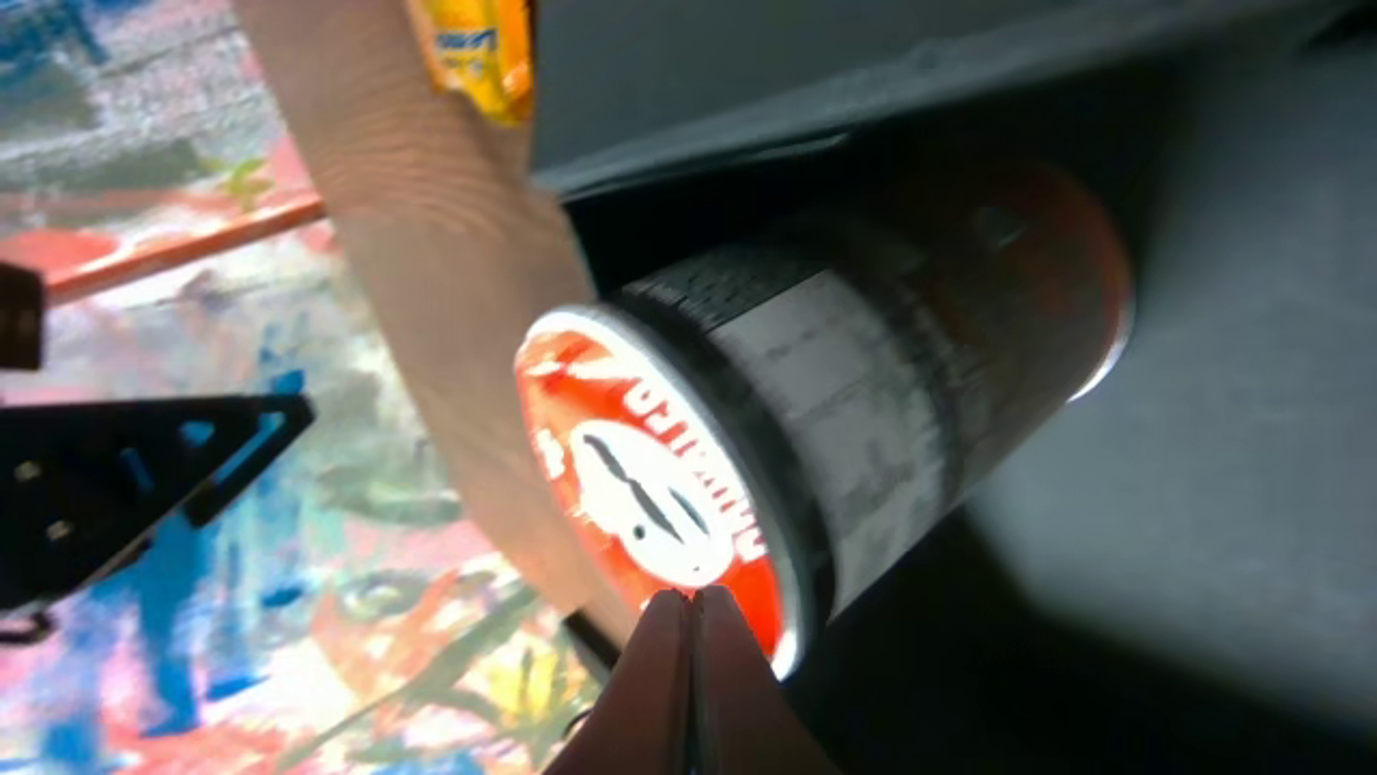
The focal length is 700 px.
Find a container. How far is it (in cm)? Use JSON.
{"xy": [777, 401], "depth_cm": 9.7}
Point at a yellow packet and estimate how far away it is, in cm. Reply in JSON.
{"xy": [470, 39], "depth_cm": 26.5}
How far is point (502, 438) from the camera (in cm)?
59.6
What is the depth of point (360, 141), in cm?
53.2
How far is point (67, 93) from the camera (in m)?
0.824
